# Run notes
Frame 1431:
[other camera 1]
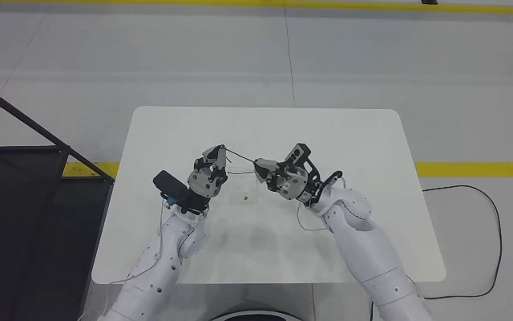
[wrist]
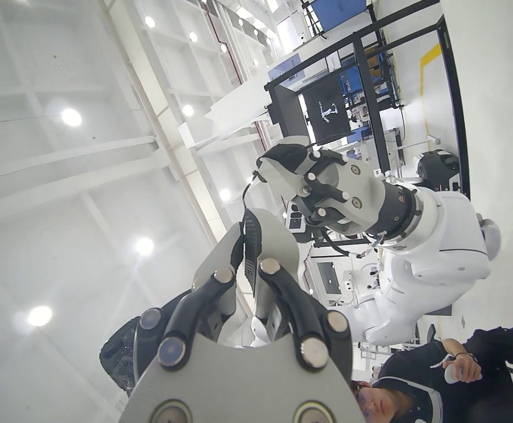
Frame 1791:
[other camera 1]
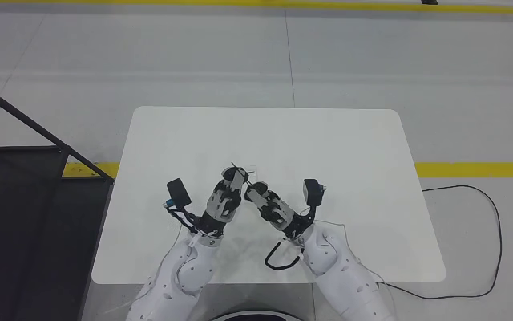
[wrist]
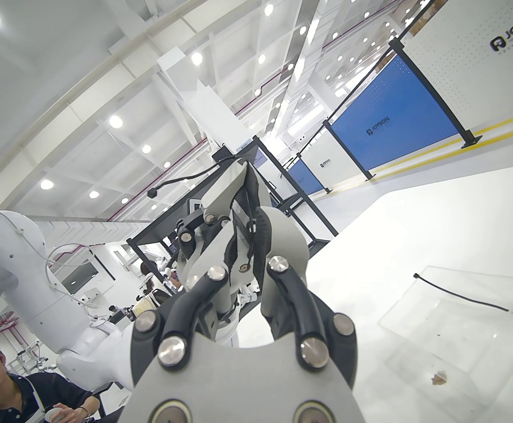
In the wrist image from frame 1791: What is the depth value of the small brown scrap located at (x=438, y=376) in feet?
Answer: 0.5
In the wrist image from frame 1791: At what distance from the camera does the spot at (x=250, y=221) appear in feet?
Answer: 0.5
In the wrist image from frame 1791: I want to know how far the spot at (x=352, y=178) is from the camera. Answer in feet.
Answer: 11.0
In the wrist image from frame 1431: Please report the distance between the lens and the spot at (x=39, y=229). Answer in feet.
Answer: 6.7
